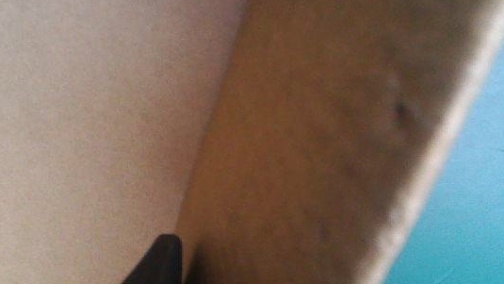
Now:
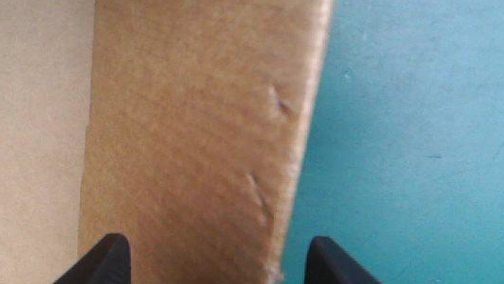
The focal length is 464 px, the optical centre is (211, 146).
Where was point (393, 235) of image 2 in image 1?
[434, 240]
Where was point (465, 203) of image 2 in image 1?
out of view
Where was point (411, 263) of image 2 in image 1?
[448, 274]
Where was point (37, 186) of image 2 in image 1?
out of view
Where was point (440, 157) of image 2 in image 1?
out of view
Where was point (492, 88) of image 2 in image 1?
out of view
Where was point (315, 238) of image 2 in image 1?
on the gripper
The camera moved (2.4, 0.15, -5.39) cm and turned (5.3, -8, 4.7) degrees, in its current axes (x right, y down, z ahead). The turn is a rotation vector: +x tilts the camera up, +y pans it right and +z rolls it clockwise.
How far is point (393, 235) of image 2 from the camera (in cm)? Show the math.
In image 1: (434, 240)
Lens distortion: small
With the camera's turn undone = (434, 240) rotated by (-5.3, 8, -4.7) degrees = (536, 272)
Parallax in x = 536 - 393 = 143 px
Pixels from centre = 536 - 211 = 325 px
Depth = (focal length · move right - pixels from centre · move ahead) / parallax = (464 · 2.4 - 325 · (-5.39)) / 143 = (1113.6 - (-1751.75)) / 143 = 2865.35 / 143 = 20.0 cm
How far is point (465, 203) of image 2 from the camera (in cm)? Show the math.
In image 1: out of view, so can't triangulate
Depth ≈ 19.2 cm
